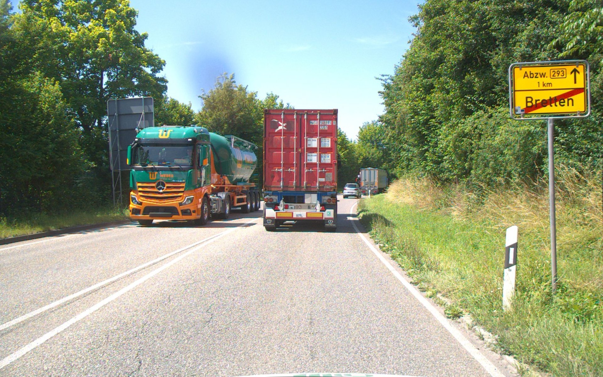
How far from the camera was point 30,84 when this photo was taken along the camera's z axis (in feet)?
75.2

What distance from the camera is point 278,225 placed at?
17.6 meters

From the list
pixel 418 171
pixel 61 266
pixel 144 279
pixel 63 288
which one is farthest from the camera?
pixel 418 171

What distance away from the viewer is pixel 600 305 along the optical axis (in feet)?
18.5

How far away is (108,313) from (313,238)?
850 cm

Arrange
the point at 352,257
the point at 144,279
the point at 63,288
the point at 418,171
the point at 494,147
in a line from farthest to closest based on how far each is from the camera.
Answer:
the point at 418,171 → the point at 494,147 → the point at 352,257 → the point at 144,279 → the point at 63,288

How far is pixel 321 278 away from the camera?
8.20 meters

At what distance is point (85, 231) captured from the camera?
16.5 m

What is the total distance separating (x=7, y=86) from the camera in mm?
18436

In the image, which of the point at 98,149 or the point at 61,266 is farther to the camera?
the point at 98,149

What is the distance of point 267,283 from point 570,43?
661cm

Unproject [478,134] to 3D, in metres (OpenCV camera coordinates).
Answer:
(4.88, -1.38, 14.37)

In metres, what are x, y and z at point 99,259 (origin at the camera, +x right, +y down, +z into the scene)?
(-4.19, 1.42, 10.25)

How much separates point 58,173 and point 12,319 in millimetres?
17748

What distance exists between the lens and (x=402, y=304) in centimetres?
647

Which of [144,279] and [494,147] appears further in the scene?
[494,147]

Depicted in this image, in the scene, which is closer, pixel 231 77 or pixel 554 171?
pixel 554 171

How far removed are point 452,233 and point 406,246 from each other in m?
3.45

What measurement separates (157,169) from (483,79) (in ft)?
38.4

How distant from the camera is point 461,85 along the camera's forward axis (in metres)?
17.0

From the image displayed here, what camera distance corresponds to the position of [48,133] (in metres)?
20.6

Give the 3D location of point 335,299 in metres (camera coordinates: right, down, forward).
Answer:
(0.38, 1.42, 6.65)

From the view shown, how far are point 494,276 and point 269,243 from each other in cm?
747
